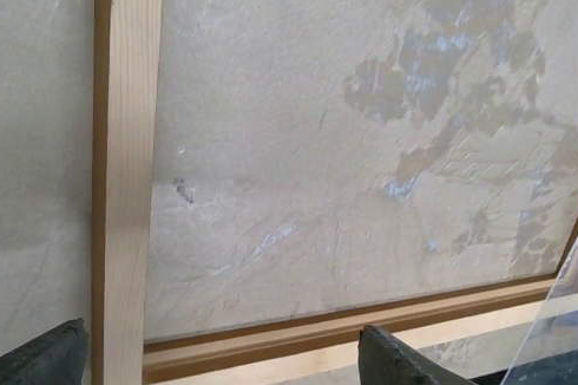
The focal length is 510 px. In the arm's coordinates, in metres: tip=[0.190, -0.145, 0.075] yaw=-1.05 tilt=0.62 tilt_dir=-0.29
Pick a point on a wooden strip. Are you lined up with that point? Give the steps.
Wooden strip: at (137, 58)
Spot straight below the gripper: (156, 251)
Error right in the picture ≈ -0.009 m
Error up in the picture ≈ 0.073 m
Picture right, in the arm's axes = (cos(yaw), sin(yaw)) = (cos(-1.05), sin(-1.05)) = (0.498, -0.867)
Picture up, in the arm's axes = (-sin(yaw), cos(yaw)) = (0.867, 0.498)
Move = error right × picture right + error up × picture up = -0.009 × (0.498, -0.867) + 0.073 × (0.867, 0.498) = (0.059, 0.044) m
Target = tip + move = (0.190, -0.145) + (0.059, 0.044) = (0.249, -0.101) m
Length of the move = √(0.059² + 0.044²) = 0.074 m
Lined up (within 0.02 m)? 0.074 ≥ 0.02, so no
